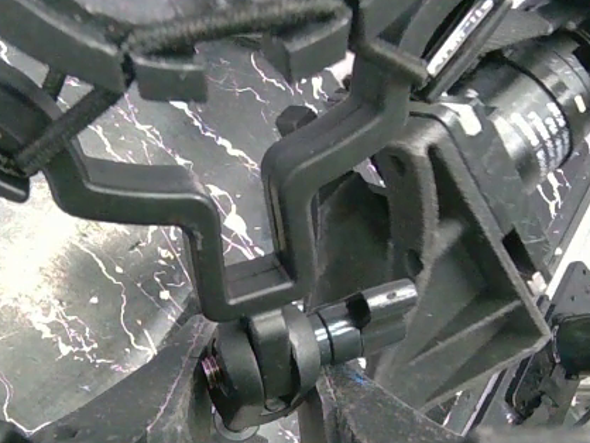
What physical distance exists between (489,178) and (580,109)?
59 mm

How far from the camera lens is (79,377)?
1.119 feet

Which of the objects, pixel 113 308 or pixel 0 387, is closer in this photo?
pixel 0 387

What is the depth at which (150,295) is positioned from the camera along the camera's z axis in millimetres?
379

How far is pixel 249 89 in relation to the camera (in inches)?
18.35

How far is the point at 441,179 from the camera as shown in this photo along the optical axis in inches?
6.61

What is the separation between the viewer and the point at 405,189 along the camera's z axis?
16.8 cm

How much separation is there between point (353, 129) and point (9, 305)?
1.044ft

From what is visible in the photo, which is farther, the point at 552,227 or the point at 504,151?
the point at 552,227

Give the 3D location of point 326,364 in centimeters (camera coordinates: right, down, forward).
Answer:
(0.6, 2.9, 11.2)

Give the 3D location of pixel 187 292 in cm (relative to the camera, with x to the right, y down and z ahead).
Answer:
(-7.8, 5.2, 39.4)

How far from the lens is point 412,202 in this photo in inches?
6.65

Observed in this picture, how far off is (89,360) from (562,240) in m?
0.53

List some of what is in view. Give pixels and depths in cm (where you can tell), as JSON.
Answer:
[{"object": "swivel joint", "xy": [280, 353], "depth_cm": 10.6}, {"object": "mount", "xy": [103, 21]}]

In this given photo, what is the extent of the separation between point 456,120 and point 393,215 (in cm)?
3.5

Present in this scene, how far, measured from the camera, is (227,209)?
42.7 cm

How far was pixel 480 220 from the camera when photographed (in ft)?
0.57

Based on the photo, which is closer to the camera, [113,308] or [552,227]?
[113,308]
